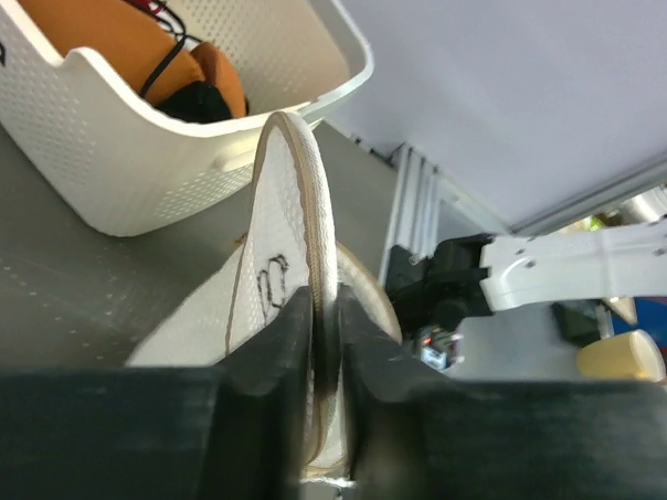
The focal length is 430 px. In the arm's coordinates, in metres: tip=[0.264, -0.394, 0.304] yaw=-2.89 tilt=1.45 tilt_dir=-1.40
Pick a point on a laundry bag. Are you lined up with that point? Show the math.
Laundry bag: at (288, 251)
Spot straight below the gripper: (144, 416)
Offset right in the picture: about -0.013 m, ignoring height (the point only appears right of the landing spot because of the viewpoint)
Offset up in the picture: about 0.015 m
Picture right, in the arm's axes = (cos(yaw), sin(yaw)) = (cos(-2.89), sin(-2.89)) = (-0.969, -0.249)
Picture up, in the arm's axes = (-sin(yaw), cos(yaw)) = (0.249, -0.969)
Move = offset right * picture right + offset up * picture up = -0.013 * (-0.969, -0.249) + 0.015 * (0.249, -0.969) = (0.016, -0.011) m
Target = tip + move = (0.264, -0.394) + (0.016, -0.011) = (0.280, -0.405) m
Length of the move = sqrt(0.016^2 + (-0.011)^2) = 0.019 m
Lined up (within 0.02 m)? 0.019 < 0.02, so yes
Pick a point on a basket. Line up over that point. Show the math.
Basket: at (136, 170)
Spot straight below the gripper: (144, 416)
Offset right in the picture: about -0.063 m
Offset up in the picture: about 0.135 m
Picture right, in the arm's axes = (cos(yaw), sin(yaw)) = (cos(-2.89), sin(-2.89)) = (-0.969, -0.249)
Picture up, in the arm's axes = (-sin(yaw), cos(yaw)) = (0.249, -0.969)
Move = offset right * picture right + offset up * picture up = -0.063 * (-0.969, -0.249) + 0.135 * (0.249, -0.969) = (0.095, -0.115) m
Target = tip + move = (0.264, -0.394) + (0.095, -0.115) = (0.359, -0.509) m
Length of the move = sqrt(0.095^2 + (-0.115)^2) = 0.149 m
Already lined up (within 0.02 m)? 0.149 >= 0.02, so no
